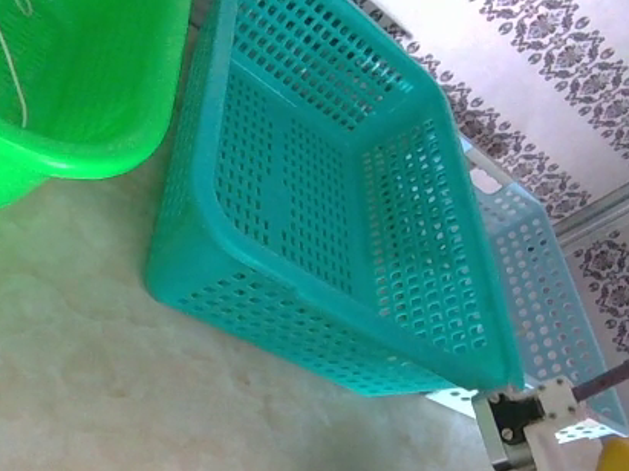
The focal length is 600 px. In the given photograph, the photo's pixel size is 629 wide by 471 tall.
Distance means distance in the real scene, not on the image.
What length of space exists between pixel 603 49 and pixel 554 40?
0.205 ft

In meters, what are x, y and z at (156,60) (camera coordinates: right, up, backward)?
(-0.080, 0.088, -0.302)

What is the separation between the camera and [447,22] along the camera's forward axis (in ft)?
2.03

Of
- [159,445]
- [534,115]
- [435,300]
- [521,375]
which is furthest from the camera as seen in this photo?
[534,115]

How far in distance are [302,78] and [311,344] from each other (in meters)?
0.29

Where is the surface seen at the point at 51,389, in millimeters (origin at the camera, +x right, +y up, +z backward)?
(-124, -73, -276)

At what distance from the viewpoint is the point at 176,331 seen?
1.141 ft

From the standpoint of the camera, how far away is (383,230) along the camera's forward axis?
0.53 meters

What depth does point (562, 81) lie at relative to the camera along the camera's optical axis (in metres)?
0.70

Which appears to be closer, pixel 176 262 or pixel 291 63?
pixel 176 262

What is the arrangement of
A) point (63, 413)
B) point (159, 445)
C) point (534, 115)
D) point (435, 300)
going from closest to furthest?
point (63, 413) → point (159, 445) → point (435, 300) → point (534, 115)

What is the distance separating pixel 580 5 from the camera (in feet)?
2.04

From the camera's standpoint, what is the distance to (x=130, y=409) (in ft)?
0.98

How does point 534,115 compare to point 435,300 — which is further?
point 534,115

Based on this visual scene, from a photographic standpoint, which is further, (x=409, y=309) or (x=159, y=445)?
(x=409, y=309)

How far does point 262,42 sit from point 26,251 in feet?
1.02

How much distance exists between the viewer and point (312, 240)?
49.0 centimetres

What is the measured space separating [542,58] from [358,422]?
465 mm

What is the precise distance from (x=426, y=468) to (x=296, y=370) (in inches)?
5.28

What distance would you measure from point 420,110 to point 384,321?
0.33m

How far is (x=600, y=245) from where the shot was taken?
2.909 ft

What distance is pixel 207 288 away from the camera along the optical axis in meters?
0.31

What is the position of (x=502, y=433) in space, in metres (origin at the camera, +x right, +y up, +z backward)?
(0.092, -0.098, -0.297)
